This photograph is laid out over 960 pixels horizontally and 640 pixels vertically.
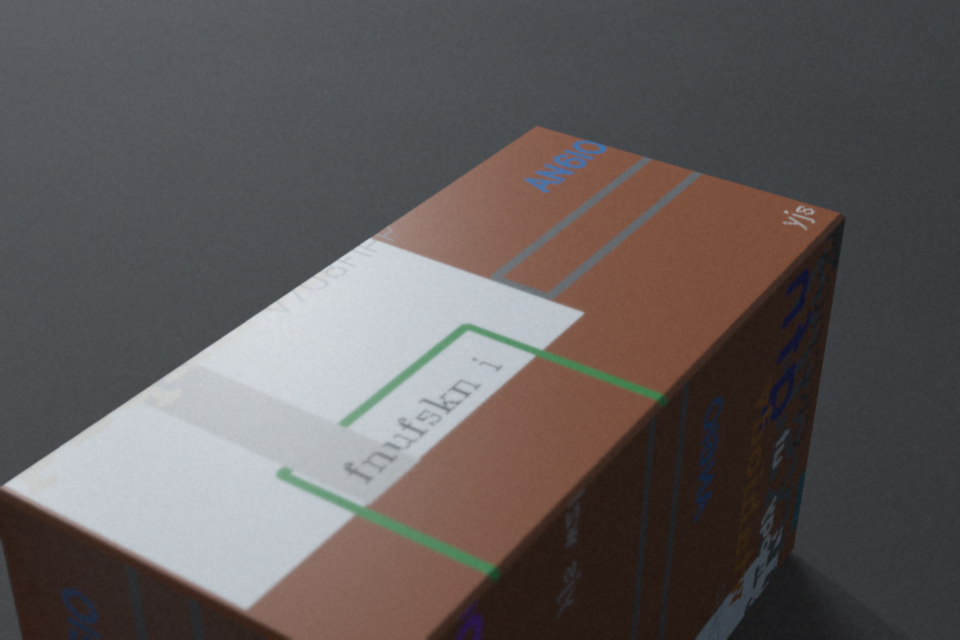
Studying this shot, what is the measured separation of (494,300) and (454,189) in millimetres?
35

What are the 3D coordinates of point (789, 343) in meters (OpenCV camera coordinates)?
(0.049, 0.004, 0.237)

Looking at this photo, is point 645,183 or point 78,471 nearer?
point 78,471

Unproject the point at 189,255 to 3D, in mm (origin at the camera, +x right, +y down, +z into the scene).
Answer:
(-71, -16, 370)

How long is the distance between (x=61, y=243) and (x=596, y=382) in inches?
8.35

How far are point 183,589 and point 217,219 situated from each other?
22.7 centimetres

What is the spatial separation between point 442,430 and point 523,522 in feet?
0.07

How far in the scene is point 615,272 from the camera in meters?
0.23

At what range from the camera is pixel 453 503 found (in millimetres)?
180

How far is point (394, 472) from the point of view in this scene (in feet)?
0.60

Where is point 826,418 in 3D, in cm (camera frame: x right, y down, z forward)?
(7.2, 2.1, 31.5)

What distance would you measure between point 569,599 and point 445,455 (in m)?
0.02

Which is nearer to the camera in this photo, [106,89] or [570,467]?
[570,467]

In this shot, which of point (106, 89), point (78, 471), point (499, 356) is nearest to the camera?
point (78, 471)

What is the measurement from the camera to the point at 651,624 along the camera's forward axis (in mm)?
222

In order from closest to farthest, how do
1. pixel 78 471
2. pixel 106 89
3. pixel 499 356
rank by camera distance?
pixel 78 471 < pixel 499 356 < pixel 106 89

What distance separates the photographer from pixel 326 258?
36.9cm

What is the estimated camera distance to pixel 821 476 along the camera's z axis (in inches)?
11.77

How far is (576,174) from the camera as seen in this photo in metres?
0.25

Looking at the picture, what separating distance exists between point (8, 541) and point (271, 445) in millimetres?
34

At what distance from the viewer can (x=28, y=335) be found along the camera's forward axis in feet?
1.11

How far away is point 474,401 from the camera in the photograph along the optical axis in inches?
7.76
